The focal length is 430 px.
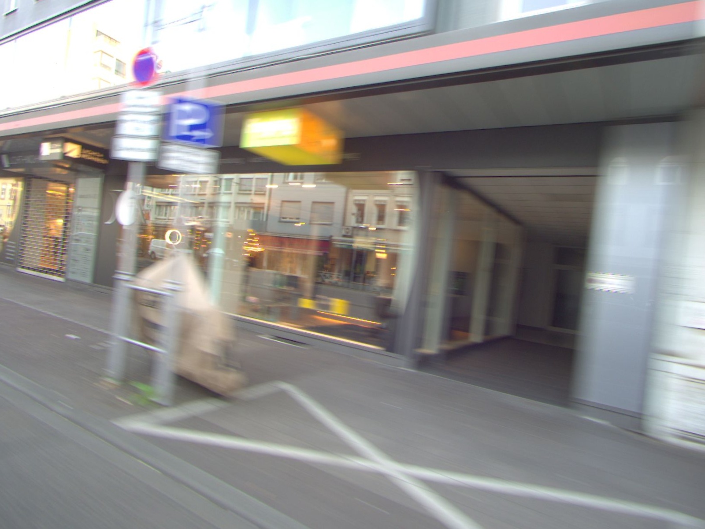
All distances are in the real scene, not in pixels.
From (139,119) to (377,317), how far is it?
596 centimetres

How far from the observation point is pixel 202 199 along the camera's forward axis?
14.9m

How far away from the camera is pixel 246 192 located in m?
9.61

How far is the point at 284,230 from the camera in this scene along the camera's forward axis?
1814cm

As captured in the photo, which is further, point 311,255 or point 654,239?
point 311,255

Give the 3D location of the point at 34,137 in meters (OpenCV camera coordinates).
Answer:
(-7.34, -2.81, 10.51)

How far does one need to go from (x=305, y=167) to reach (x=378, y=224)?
8.01 m

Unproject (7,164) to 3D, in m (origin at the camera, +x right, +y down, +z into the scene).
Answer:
(-10.23, -2.84, 13.54)

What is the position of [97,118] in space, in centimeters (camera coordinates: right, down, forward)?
(-487, -268, 864)

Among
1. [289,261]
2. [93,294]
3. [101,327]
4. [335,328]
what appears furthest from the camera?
[289,261]

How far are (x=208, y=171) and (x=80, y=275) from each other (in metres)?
9.98

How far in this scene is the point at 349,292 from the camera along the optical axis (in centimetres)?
1054

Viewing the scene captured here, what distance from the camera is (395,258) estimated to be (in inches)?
518

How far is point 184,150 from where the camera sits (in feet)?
13.8

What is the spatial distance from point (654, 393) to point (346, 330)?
578 centimetres

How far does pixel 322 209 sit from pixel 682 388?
34.3 feet

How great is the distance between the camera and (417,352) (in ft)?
21.6

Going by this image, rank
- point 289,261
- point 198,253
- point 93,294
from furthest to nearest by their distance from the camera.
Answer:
point 289,261
point 198,253
point 93,294

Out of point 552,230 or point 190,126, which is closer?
point 190,126

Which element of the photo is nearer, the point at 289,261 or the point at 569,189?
the point at 569,189

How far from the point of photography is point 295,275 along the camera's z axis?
1593 cm

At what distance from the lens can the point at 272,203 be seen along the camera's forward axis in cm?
1343

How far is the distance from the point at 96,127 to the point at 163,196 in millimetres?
6706
